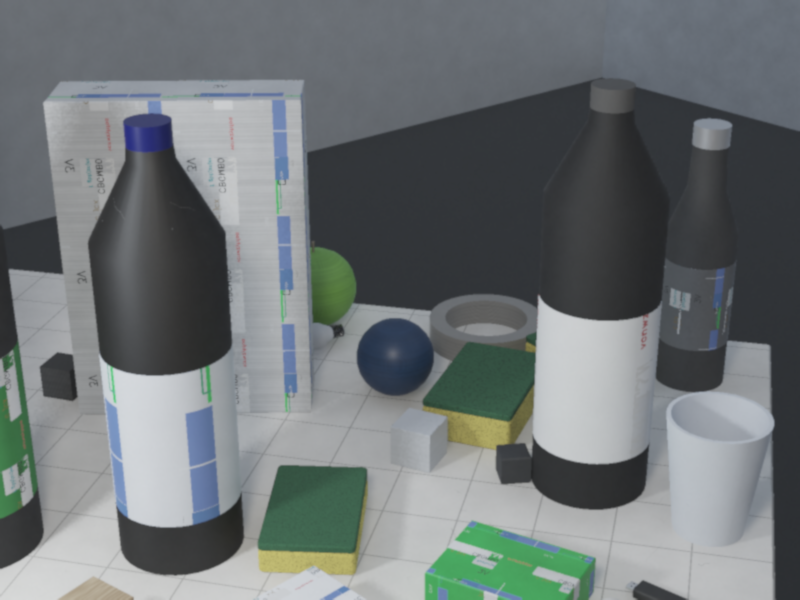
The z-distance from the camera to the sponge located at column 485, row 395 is 108.4 centimeters.
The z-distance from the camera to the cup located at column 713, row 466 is 91.5 centimeters.
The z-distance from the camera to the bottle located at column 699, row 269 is 111.2 centimeters.
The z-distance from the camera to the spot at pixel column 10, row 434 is 90.3 centimeters.
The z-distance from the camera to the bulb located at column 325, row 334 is 122.7 centimeters.
